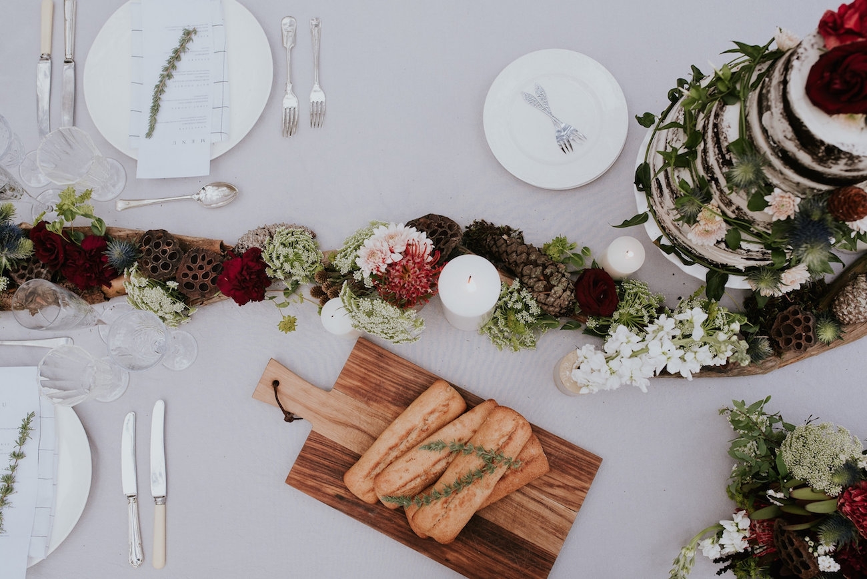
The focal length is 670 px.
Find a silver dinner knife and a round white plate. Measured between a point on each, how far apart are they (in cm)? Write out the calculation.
Silver dinner knife: at (158, 482), depth ≈ 95.2 cm
Round white plate: at (69, 475), depth ≈ 95.1 cm
Difference in the image plane ≈ 12.6 cm
Depth difference = 95.2 − 95.1 = 0.1 cm
Distance = √(difference in the image plane² + depth difference²) = √(12.6² + 0.1²) = 12.6 cm
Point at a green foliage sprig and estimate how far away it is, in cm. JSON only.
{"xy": [464, 478], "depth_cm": 86.8}
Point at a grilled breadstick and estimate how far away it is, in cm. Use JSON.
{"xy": [477, 491], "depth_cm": 87.3}
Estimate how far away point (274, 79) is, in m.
0.991
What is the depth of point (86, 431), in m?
0.978
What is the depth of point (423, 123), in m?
0.987
